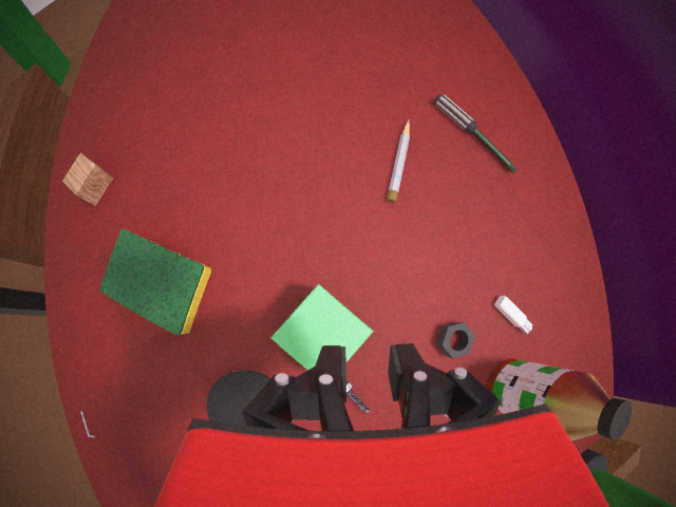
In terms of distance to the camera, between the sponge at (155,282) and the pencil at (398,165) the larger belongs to the pencil.
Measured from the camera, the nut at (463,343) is 27 cm away.
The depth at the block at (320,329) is 22 cm.
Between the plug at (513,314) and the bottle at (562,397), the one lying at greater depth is the plug.
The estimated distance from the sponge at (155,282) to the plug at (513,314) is 36 cm.
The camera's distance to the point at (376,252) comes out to 29 cm.
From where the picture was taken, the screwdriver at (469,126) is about 31 cm away.
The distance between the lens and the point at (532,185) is 32 cm.
